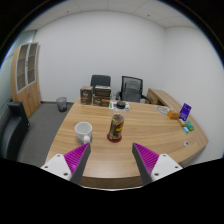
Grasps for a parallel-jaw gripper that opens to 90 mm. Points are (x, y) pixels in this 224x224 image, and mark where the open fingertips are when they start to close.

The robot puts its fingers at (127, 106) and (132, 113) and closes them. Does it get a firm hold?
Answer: No

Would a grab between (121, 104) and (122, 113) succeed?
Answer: Yes

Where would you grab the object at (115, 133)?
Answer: [[112, 107], [127, 110]]

